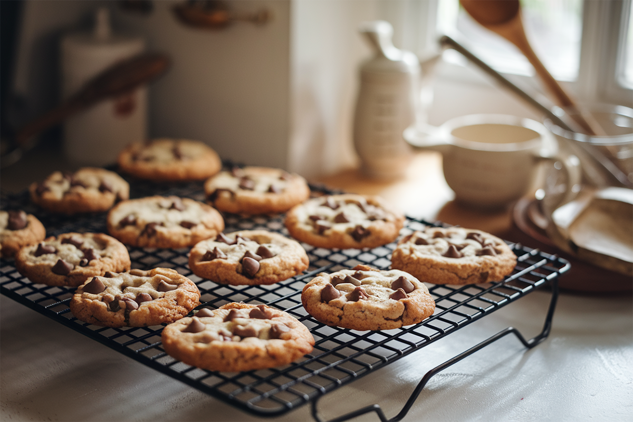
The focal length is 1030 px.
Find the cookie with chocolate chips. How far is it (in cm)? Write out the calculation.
Location: (238, 338)
Edges: (162, 339), (313, 338)
Size in the image = √((313 - 162)² + (339 - 338)²) = 151 px
True size ≈ 8.4 cm
Depth = focal length · true size / size in the image = 1030 · 8.4 / 151 = 57.3 cm
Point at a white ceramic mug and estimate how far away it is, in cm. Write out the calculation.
Location: (494, 157)
Edges: (406, 140), (579, 172)
Size in the image = √((579 - 406)² + (172 - 140)²) = 176 px
True size ≈ 13.3 cm
Depth = focal length · true size / size in the image = 1030 · 13.3 / 176 = 77.8 cm
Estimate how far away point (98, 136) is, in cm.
87.7
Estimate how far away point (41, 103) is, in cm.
93.5
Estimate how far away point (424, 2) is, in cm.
90.0
